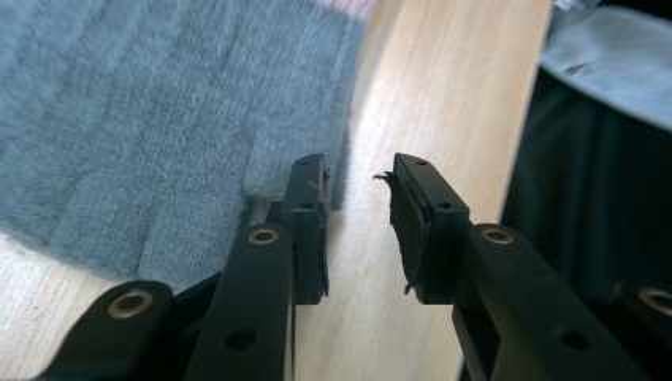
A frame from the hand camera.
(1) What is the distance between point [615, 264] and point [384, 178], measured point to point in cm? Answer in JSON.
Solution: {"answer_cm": 13}
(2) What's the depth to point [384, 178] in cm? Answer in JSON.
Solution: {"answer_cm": 14}
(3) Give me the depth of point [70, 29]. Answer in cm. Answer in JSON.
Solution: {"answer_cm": 11}
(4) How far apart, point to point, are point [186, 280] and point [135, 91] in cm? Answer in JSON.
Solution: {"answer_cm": 7}
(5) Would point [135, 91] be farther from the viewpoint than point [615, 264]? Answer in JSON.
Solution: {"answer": false}
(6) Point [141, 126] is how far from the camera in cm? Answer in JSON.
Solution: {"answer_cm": 12}
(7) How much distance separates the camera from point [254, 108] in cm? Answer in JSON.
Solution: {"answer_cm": 13}
